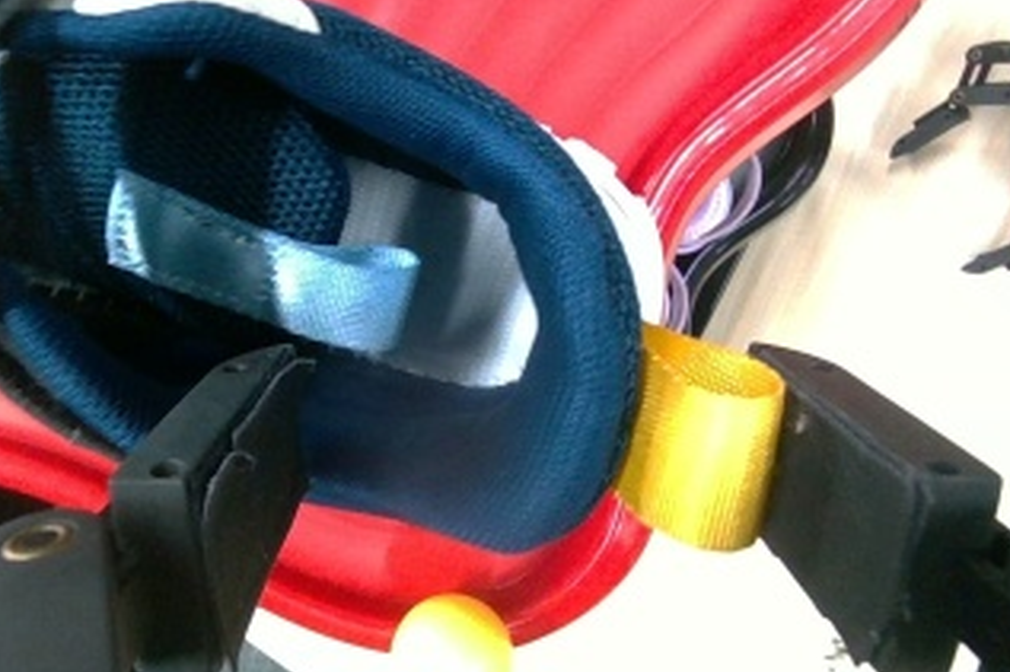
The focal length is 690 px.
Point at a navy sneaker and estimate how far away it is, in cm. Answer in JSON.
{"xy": [173, 173], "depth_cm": 10.4}
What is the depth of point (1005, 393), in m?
0.415
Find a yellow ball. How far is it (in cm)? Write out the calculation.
Position in the image: (450, 644)
Opposite edges: (396, 660), (511, 660)
Apparent size = 511 - 396 = 115 px
Physical size ≈ 2.9 cm
Distance from the camera = focal length × physical size / apparent size = 690 × 2.9 / 115 = 17.4 cm
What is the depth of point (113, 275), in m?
0.115
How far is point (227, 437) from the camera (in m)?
0.076
